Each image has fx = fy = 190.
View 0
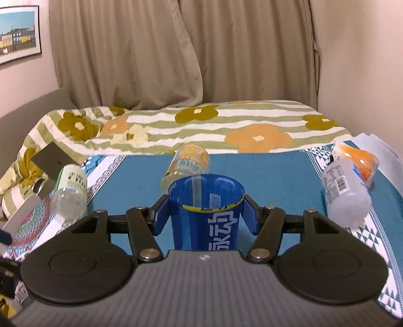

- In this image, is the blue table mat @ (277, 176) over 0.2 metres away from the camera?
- yes
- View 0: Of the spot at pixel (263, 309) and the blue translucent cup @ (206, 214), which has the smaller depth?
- Pretty sure it's the spot at pixel (263, 309).
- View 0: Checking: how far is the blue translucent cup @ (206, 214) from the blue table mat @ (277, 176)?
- About 0.210 metres apart.
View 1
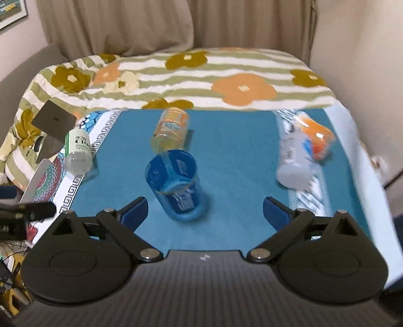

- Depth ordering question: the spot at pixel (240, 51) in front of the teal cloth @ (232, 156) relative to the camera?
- no
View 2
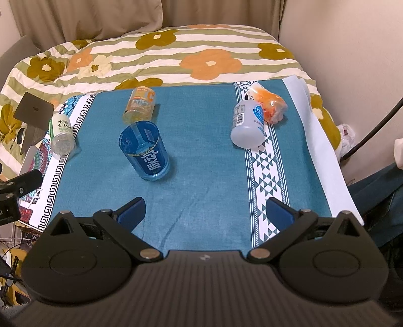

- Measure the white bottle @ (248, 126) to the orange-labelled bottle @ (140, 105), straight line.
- 0.206 metres or so.
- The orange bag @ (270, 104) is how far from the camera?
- 0.339 metres from the camera.
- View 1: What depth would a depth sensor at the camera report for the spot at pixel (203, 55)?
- Its depth is about 1.015 metres.
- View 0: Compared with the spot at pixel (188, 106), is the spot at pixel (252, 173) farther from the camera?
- no
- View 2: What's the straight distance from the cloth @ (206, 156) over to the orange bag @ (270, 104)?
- 0.160 metres
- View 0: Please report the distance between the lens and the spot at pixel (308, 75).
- Roughly 1.153 metres from the viewpoint.
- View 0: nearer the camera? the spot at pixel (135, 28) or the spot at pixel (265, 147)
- Going with the spot at pixel (265, 147).
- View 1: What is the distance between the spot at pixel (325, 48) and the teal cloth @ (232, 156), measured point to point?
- I'd say 1.150 metres.
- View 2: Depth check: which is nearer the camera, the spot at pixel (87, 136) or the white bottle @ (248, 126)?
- The white bottle @ (248, 126) is the nearer one.
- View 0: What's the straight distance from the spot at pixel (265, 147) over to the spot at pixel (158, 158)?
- Best guess: 0.477 metres.
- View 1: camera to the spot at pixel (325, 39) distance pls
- Estimated at 0.848 metres.
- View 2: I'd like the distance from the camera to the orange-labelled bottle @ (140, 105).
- It's roughly 0.341 metres from the lens.
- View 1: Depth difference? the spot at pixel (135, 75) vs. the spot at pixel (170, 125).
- 0.690 metres behind.
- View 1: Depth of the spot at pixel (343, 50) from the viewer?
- 0.702 metres or so.
